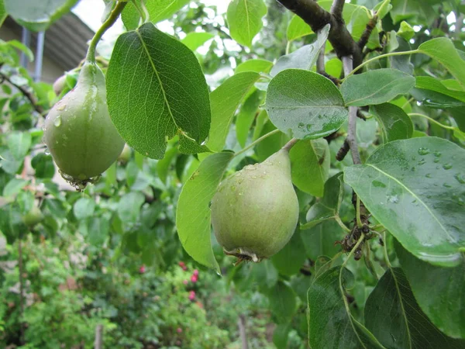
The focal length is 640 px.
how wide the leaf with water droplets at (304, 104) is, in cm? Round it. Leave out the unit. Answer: 4
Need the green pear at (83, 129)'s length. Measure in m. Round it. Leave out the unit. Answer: 0.06
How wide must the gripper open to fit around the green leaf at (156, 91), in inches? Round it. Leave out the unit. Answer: 2
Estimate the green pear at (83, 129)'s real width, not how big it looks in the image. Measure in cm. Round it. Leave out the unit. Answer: 4
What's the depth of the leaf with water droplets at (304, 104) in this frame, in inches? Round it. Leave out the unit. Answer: 13
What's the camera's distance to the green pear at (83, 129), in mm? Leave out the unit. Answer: 318
